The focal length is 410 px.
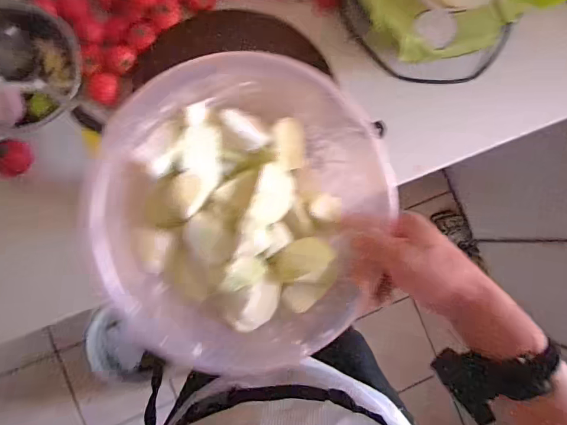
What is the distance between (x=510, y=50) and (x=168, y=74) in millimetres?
1395

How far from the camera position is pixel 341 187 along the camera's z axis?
46.2 cm

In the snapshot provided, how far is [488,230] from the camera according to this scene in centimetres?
149.6

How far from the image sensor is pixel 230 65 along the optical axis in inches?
15.34

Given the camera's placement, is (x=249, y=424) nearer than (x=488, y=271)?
Yes

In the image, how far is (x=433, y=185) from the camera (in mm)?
1581

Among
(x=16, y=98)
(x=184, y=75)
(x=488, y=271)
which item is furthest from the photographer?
(x=488, y=271)

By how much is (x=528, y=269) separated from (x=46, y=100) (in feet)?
4.822

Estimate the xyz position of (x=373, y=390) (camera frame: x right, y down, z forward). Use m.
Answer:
(0.125, 0.248, 0.572)

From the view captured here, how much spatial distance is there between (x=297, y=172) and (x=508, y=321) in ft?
0.832

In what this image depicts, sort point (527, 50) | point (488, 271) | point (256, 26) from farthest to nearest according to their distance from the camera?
point (488, 271) > point (527, 50) > point (256, 26)

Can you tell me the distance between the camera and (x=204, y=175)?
1.252 ft

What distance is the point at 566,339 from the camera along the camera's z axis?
50.76 inches

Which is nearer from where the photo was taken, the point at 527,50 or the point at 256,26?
the point at 256,26

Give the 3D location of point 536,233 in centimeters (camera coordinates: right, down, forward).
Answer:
(83.9, 6.8, 135.5)

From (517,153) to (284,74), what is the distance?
4.017ft

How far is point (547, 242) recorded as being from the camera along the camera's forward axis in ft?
4.357

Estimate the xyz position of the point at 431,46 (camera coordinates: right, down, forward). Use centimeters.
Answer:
(24.8, -27.8, 68.5)

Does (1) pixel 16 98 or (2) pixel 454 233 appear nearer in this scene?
(1) pixel 16 98

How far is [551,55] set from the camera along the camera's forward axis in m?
1.291

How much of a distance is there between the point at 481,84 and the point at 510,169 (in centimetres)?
32.7

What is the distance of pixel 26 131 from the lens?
2.172 ft

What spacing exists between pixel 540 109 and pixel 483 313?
1282 mm
